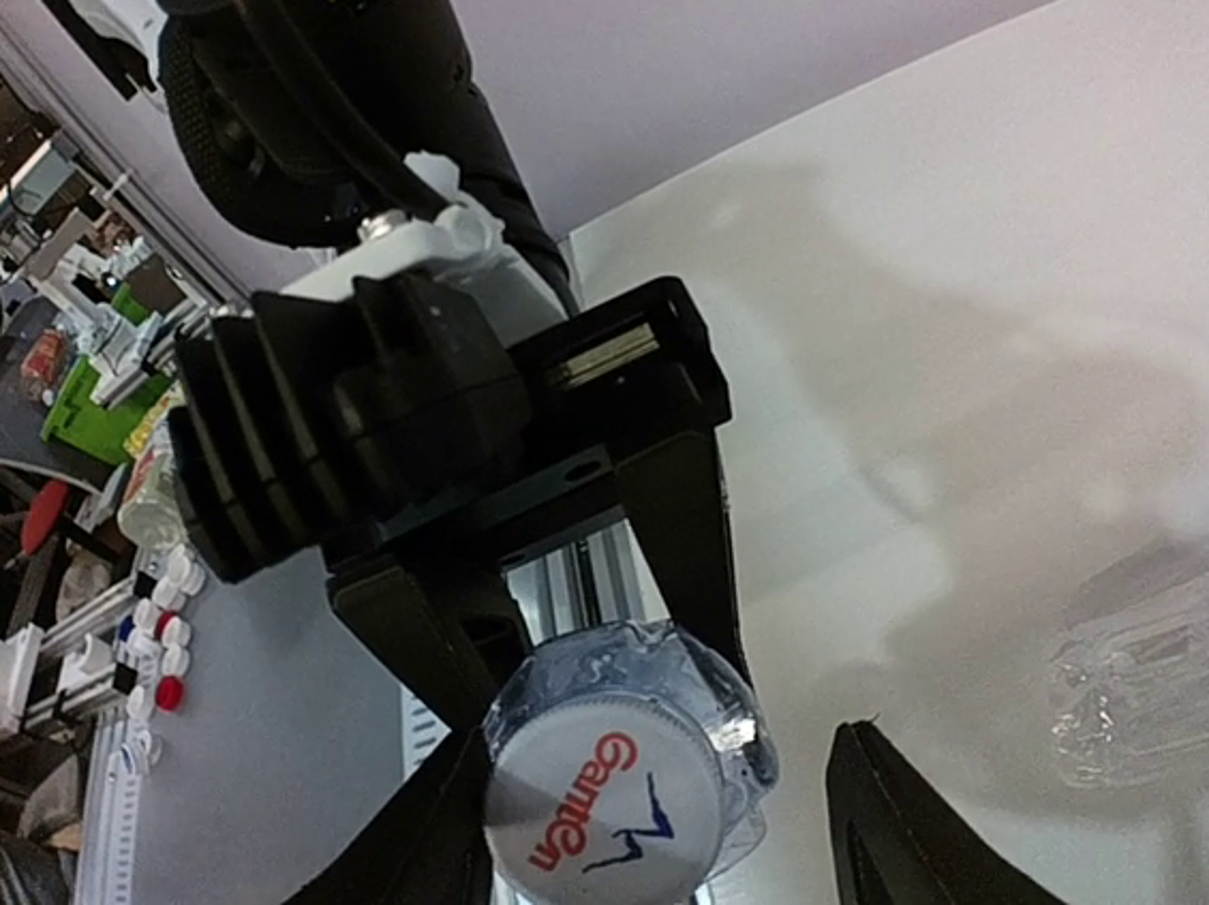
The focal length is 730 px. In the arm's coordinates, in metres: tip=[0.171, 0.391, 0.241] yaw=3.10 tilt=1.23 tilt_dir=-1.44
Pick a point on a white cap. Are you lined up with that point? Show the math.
White cap: at (608, 788)
Going straight down, the gripper lands at: (660, 765)
Offset right in the picture ~ -0.001 m
Offset up in the picture ~ -0.006 m
Picture right, in the arm's axes = (cos(yaw), sin(yaw)) = (cos(3.10), sin(3.10)) = (-0.999, 0.042)
Picture up, in the arm's axes = (-sin(yaw), cos(yaw)) = (-0.042, -0.999)
Move = offset right * picture right + offset up * picture up = -0.001 * (-0.999, 0.042) + (-0.006) * (-0.042, -0.999) = (0.001, 0.006) m
Target = tip + move = (0.171, 0.391) + (0.001, 0.006) = (0.172, 0.397) m
Distance to move = sqrt(0.001**2 + 0.006**2) = 0.006 m
Lined up (within 0.02 m)? 0.006 < 0.02, so yes
